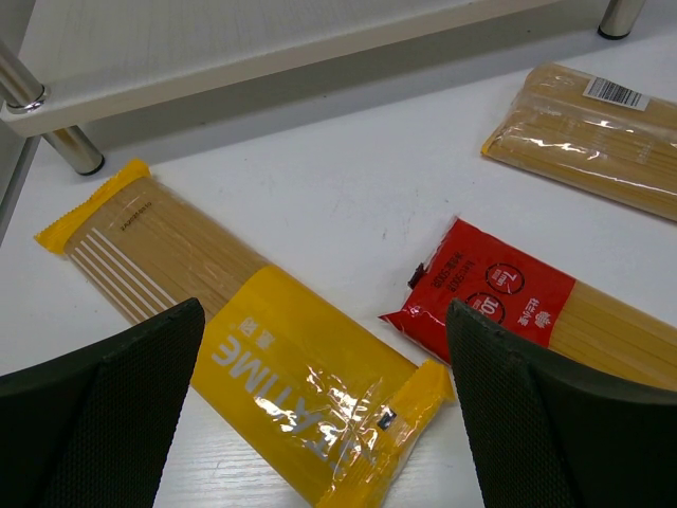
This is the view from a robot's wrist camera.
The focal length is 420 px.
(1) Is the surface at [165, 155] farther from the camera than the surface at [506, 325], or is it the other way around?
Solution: The surface at [165, 155], it's more distant.
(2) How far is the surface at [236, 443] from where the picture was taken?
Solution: It's roughly 223 millimetres from the lens.
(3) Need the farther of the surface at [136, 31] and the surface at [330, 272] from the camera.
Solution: It's the surface at [136, 31].
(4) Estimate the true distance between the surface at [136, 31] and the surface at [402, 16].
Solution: Looks like 203 millimetres.
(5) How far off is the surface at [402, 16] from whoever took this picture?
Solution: Its depth is about 284 millimetres.
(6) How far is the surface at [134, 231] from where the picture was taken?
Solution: About 275 millimetres from the camera.
